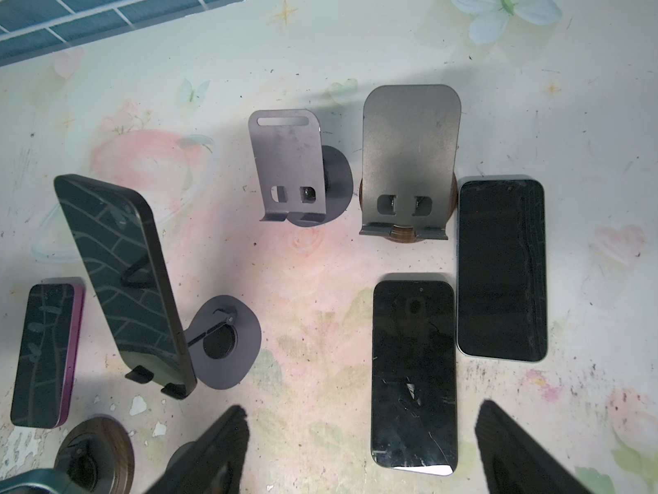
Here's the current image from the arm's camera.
does moving the grey-edged phone at (108,215) to the phone stand at (306,179) mean bringing it closer to the camera or farther from the camera?
farther
To end up at the black phone at (413,390), should the grey-edged phone at (108,215) be nudged left or right?
right
quick one: in the image, would the phone stand at (306,179) go down or up to get to the black phone at (413,390)?
down
